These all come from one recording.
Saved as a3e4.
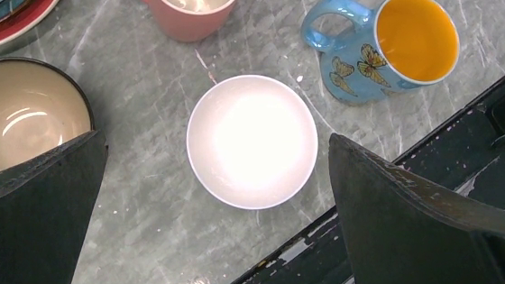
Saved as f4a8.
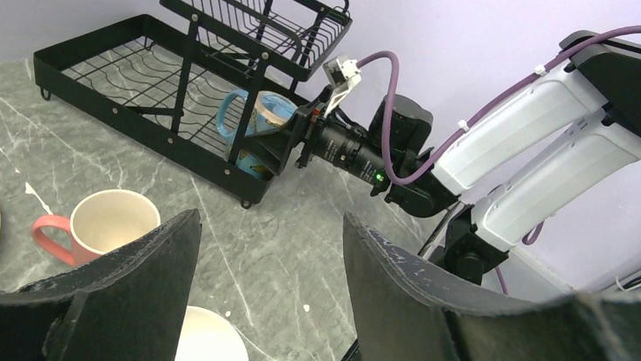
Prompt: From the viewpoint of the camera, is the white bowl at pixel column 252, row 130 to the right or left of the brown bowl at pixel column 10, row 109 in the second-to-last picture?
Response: right

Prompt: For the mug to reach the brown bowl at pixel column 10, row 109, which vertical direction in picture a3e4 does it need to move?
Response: down

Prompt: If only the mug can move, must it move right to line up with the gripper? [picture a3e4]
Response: no

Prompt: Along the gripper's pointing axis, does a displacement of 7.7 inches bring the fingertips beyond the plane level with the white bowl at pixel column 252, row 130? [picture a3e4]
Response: yes

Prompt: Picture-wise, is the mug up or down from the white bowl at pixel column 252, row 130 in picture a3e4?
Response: up

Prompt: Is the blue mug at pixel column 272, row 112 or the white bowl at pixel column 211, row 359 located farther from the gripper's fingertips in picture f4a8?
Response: blue mug

